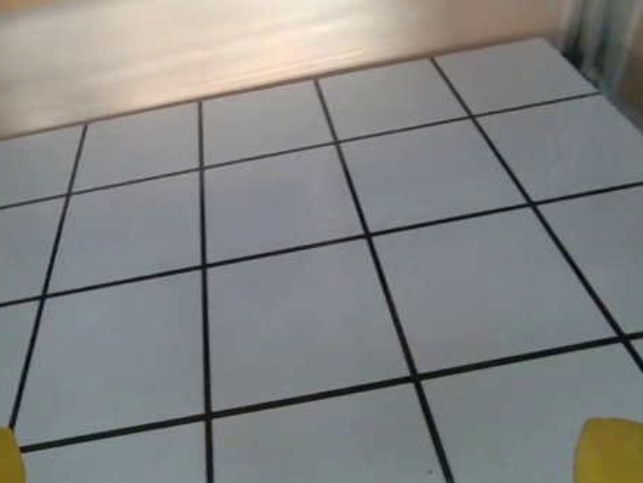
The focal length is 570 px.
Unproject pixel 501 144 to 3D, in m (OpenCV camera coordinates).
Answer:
(0.122, -0.066, 0.393)

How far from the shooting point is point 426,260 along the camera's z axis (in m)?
0.32

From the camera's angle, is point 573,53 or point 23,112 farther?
point 573,53

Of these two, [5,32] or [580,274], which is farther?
[5,32]

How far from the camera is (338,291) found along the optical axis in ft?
1.02

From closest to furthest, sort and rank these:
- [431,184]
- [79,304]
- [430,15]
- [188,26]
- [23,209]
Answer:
[79,304] < [431,184] < [23,209] < [188,26] < [430,15]

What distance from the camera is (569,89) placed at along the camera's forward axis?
0.43 meters

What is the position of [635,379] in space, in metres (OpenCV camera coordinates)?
(0.140, 0.062, 0.261)

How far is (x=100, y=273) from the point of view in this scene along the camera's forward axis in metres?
0.34

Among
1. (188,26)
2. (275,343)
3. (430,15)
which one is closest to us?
(275,343)

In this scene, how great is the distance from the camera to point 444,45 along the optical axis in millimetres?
492

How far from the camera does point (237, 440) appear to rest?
0.26 metres

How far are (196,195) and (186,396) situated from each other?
15.6 centimetres

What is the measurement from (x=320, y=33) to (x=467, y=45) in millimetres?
130

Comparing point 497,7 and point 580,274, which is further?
point 497,7

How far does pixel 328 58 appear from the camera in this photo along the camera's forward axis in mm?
480

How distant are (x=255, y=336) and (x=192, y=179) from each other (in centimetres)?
15.0

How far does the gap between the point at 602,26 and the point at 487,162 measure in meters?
0.20

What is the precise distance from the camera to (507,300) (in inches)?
11.74

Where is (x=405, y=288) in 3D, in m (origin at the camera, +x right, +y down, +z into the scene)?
(0.045, 0.026, 0.310)

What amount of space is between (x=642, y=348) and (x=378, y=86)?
278mm

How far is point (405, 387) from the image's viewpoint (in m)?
0.27

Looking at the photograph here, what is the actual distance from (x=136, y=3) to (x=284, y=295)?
26.7cm
